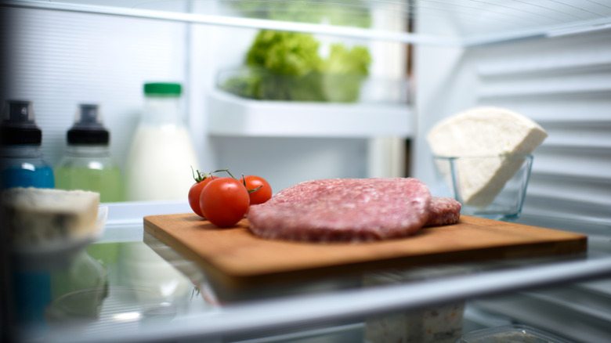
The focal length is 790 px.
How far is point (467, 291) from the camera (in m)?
0.42
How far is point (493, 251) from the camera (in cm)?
47.2
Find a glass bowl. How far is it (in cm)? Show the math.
Pixel: (486, 183)
Opposite edges: (437, 177), (526, 189)
Size in the image = sqrt((526 - 437)^2 + (189 - 177)^2) = 90 px
Actual size ≈ 7.0 cm
Depth = focal length * actual size / size in the image = 790 * 7.0 / 90 = 61.4 cm
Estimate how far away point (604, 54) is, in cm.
62.4
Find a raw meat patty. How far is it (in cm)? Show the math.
Pixel: (344, 211)
Opposite edges: (248, 218), (428, 203)
Size in the image = sqrt((428 - 248)^2 + (218 - 203)^2) = 181 px
Actual size ≈ 11.3 cm
Depth = focal length * actual size / size in the image = 790 * 11.3 / 181 = 49.3 cm
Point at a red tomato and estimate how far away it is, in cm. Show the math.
Pixel: (224, 201)
Opposite edges: (202, 213), (247, 190)
Size in the image = sqrt((247 - 202)^2 + (213 - 190)^2) = 51 px
Actual size ≈ 3.3 cm
Depth = focal length * actual size / size in the image = 790 * 3.3 / 51 = 51.1 cm
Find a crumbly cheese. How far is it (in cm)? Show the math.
Pixel: (485, 143)
Opposite edges: (442, 171), (540, 126)
Size in the image = sqrt((540 - 442)^2 + (171 - 126)^2) = 108 px
Actual size ≈ 8.4 cm
Depth = focal length * actual size / size in the image = 790 * 8.4 / 108 = 61.4 cm
